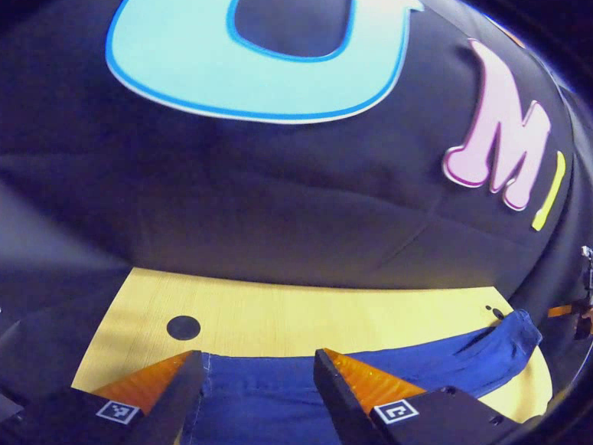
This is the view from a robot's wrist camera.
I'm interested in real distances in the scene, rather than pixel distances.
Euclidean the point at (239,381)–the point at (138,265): 29.1 cm
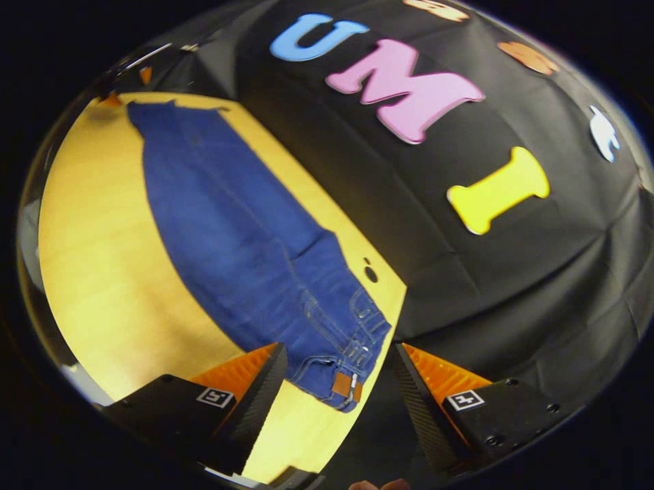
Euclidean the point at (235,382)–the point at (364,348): 31.5 cm
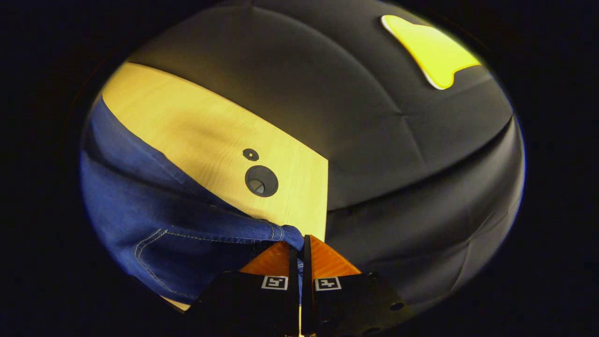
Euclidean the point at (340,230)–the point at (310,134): 37.0 cm
